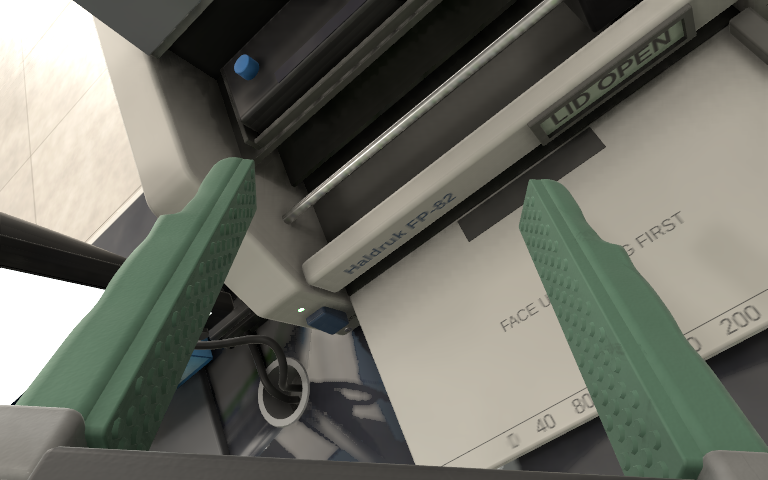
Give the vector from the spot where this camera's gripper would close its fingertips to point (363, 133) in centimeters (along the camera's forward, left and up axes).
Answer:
(26.7, 1.8, 7.0)

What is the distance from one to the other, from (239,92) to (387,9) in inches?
4.51

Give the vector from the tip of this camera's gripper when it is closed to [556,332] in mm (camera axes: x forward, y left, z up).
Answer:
(143, -95, -66)

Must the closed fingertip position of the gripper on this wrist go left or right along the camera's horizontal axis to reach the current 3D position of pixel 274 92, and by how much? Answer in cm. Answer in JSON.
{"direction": "left", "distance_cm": 7.3}

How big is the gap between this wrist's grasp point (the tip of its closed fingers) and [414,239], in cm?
21.4

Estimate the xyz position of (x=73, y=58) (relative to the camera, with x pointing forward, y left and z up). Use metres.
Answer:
(2.769, 1.557, 0.910)

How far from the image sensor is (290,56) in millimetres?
355

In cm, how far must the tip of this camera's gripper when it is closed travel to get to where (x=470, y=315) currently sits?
19.2

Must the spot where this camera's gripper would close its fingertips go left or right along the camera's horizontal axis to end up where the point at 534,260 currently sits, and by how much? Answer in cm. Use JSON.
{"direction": "right", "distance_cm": 4.0}

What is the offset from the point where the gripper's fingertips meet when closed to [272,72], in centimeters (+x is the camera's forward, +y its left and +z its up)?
(19.3, 7.5, 9.6)

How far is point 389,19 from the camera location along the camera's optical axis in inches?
13.31

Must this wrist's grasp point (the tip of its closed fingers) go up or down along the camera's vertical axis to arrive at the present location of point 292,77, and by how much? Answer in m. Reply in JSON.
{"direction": "up", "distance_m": 0.090}

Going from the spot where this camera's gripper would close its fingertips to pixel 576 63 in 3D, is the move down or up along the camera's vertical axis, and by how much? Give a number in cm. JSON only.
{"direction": "up", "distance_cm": 8.1}

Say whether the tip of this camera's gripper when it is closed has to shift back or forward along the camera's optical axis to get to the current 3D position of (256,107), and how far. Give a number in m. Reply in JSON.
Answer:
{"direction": "forward", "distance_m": 0.195}

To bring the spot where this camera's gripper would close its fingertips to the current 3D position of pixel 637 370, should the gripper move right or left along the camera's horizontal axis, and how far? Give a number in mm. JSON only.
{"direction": "right", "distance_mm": 41}

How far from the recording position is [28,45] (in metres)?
3.16

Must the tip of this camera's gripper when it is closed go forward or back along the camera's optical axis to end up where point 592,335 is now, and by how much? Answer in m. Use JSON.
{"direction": "back", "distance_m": 0.056}

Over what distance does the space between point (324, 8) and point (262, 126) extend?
87mm

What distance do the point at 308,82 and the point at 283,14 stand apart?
5.4 cm

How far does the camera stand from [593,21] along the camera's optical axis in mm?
315
